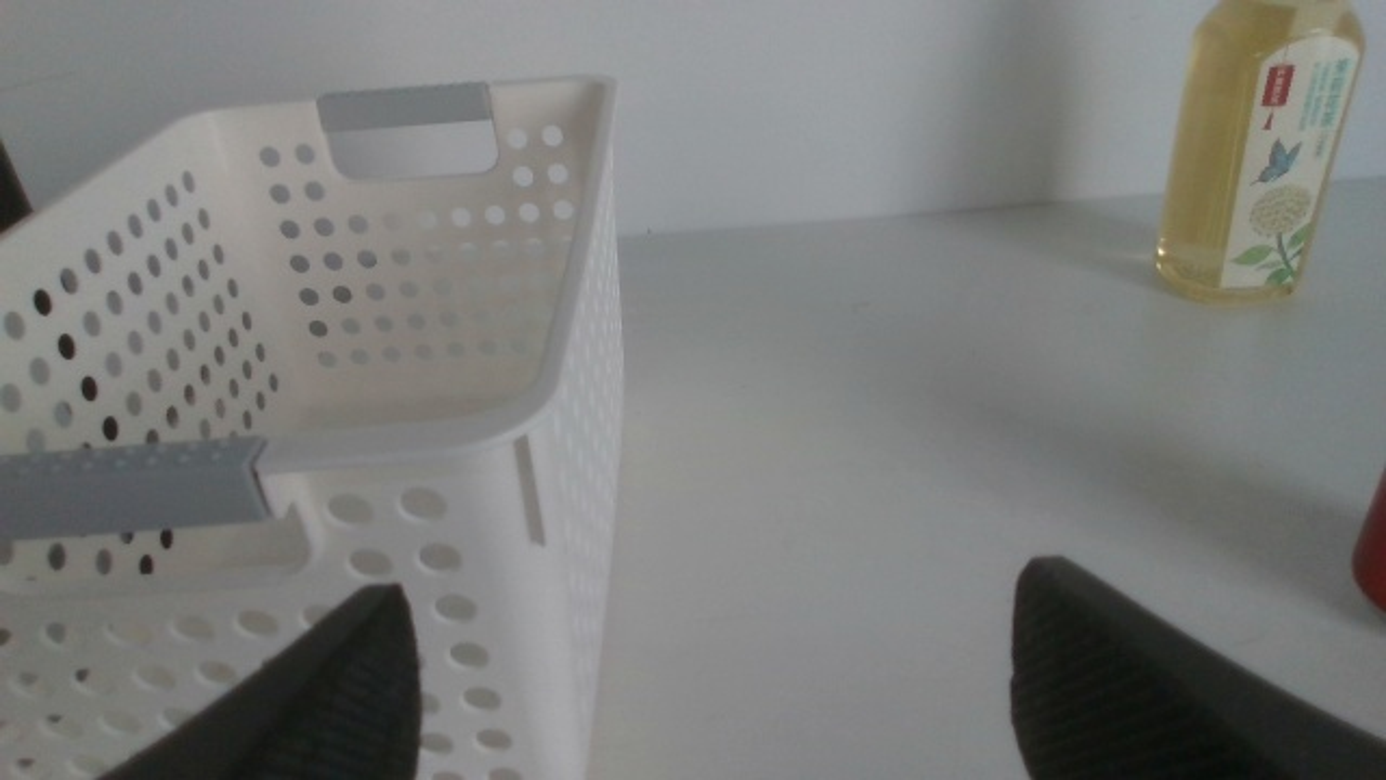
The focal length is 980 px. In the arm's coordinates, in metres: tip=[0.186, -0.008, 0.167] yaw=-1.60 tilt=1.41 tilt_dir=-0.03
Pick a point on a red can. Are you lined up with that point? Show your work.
Red can: pixel (1374, 540)
Spot straight below the gripper: below the image
Gap right in the image ≈ 0.209 m
Gap up in the image ≈ 0.158 m
Image right, in the arm's axes = (cos(yaw), sin(yaw)) = (cos(-1.60), sin(-1.60)) = (-0.029, -1.000)
Image up, in the arm's axes = (-sin(yaw), cos(yaw)) = (1.000, -0.029)
Move = gap right × image right + gap up × image up = 0.209 × (-0.029, -1.000) + 0.158 × (1.000, -0.029) = (0.152, -0.214) m
Target = tip + move = (0.186, -0.008) + (0.152, -0.214) = (0.338, -0.222) m
Length of the move = √(0.152² + (-0.214)²) = 0.262 m
Lined up (within 0.02 m)? 0.262 ≥ 0.02, so no
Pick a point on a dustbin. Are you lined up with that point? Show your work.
Dustbin: pixel (434, 371)
Spot straight below the gripper: below the image
Gap right in the image ≈ -0.132 m
Gap up in the image ≈ 0.326 m
Image right, in the arm's axes = (cos(yaw), sin(yaw)) = (cos(-1.60), sin(-1.60)) = (-0.029, -1.000)
Image up, in the arm's axes = (-sin(yaw), cos(yaw)) = (1.000, -0.029)
Move = gap right × image right + gap up × image up = -0.132 × (-0.029, -1.000) + 0.326 × (1.000, -0.029) = (0.330, 0.123) m
Target = tip + move = (0.186, -0.008) + (0.330, 0.123) = (0.516, 0.115) m
Length of the move = √(0.330² + 0.123²) = 0.352 m
Lined up (within 0.02 m)? 0.352 ≥ 0.02, so no
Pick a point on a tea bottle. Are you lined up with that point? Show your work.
Tea bottle: pixel (1270, 150)
Spot straight below the gripper: below the image
Gap right in the image ≈ 0.259 m
Gap up in the image ≈ 0.351 m
Image right, in the arm's axes = (cos(yaw), sin(yaw)) = (cos(-1.60), sin(-1.60)) = (-0.029, -1.000)
Image up, in the arm's axes = (-sin(yaw), cos(yaw)) = (1.000, -0.029)
Move = gap right × image right + gap up × image up = 0.259 × (-0.029, -1.000) + 0.351 × (1.000, -0.029) = (0.343, -0.269) m
Target = tip + move = (0.186, -0.008) + (0.343, -0.269) = (0.529, -0.277) m
Length of the move = √(0.343² + (-0.269)²) = 0.436 m
Lined up (within 0.02 m)? 0.436 ≥ 0.02, so no
